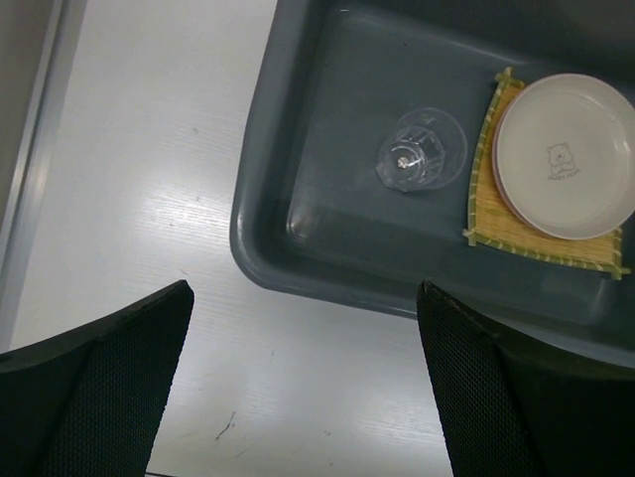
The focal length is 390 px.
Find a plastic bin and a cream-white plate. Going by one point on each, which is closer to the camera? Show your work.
Plastic bin: pixel (259, 189), depth ≈ 33.0 cm
Cream-white plate: pixel (567, 154), depth ≈ 47.8 cm
Compare the depths: 33.0 < 47.8
Closer: plastic bin
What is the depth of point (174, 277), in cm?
46.2
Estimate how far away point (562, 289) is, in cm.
50.3
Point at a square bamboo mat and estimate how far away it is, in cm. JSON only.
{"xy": [540, 243], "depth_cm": 48.8}
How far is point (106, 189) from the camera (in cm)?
45.4
